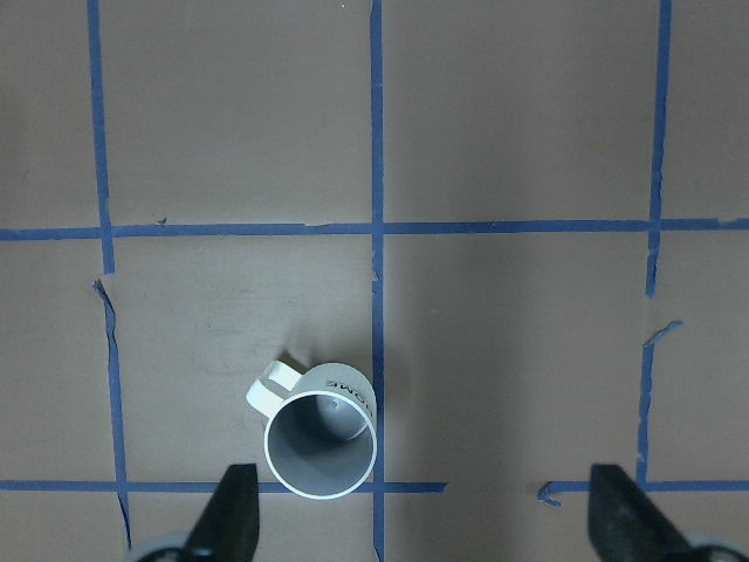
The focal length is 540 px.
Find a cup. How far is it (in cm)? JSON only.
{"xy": [321, 433], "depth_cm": 49.3}
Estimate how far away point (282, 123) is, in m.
0.464
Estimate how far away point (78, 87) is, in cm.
46.4
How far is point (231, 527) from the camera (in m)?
0.120
